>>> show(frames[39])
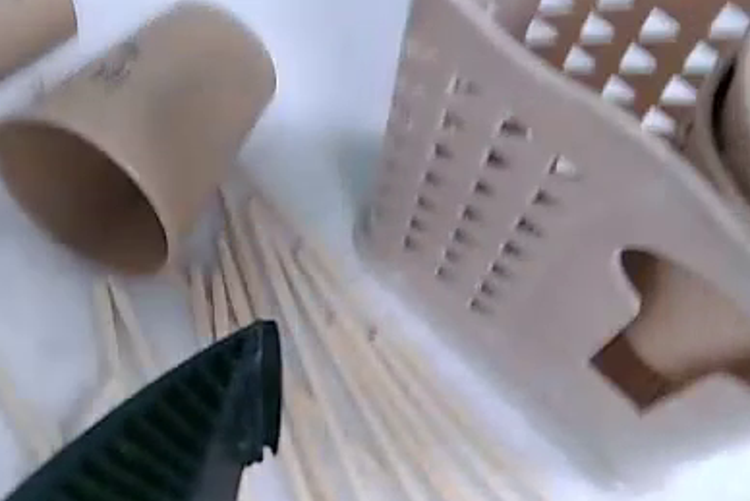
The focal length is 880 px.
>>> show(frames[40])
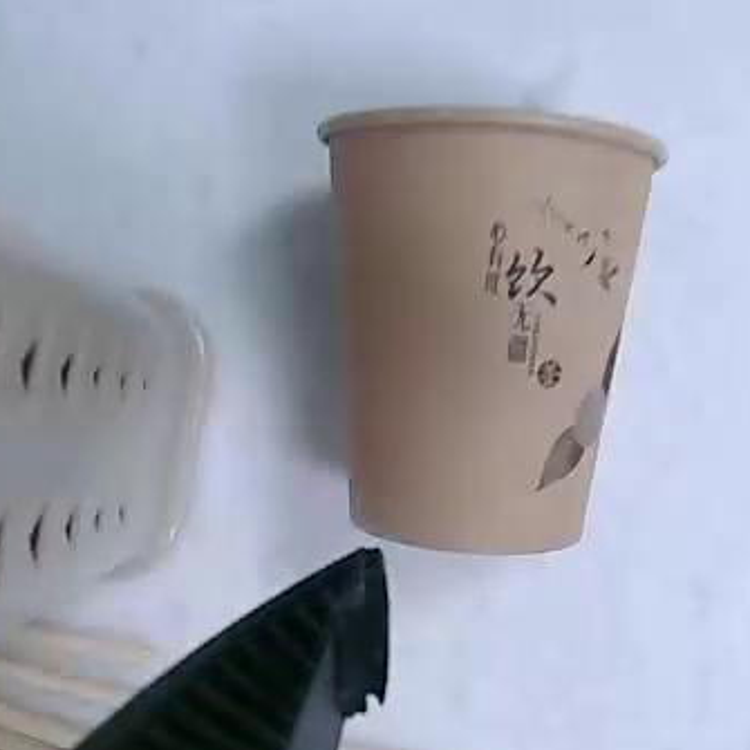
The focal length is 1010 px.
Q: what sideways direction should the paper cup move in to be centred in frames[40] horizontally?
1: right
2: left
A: 2
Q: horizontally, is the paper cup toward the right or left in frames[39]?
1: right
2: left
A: 2
